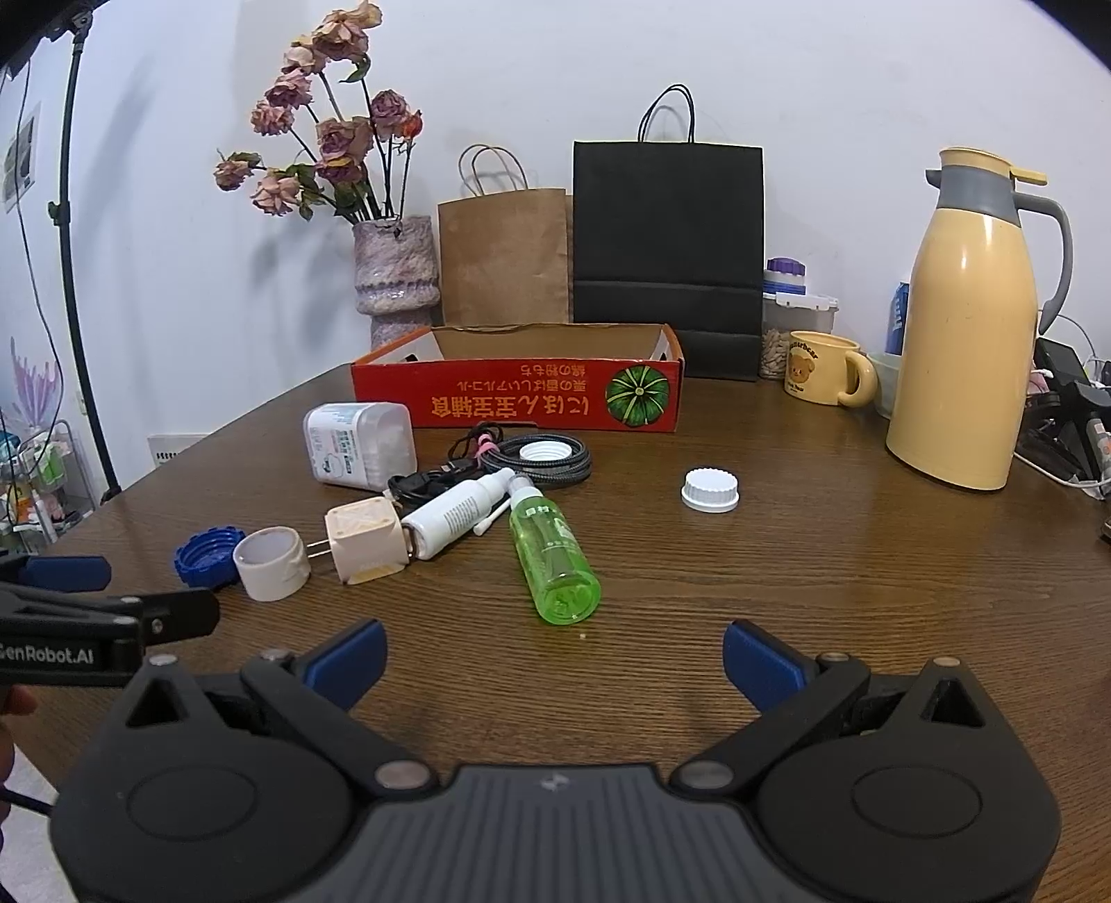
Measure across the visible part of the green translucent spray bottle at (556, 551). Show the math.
Real span ≈ 3.1 cm
Edges: (522, 569), (577, 541)
Apparent span = √((577 − 522)² + (569 − 541)²) = 62 px
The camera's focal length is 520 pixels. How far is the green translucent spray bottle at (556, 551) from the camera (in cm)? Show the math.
Depth = focal length × real span ÷ apparent span = 520 × 3.1 ÷ 62 = 26.0 cm
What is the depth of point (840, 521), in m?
0.330
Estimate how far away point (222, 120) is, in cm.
67.5
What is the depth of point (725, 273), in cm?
60.3
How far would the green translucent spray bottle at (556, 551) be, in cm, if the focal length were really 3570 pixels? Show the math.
Depth = focal length × real span ÷ apparent span = 3570 × 3.1 ÷ 62 = 178.5 cm
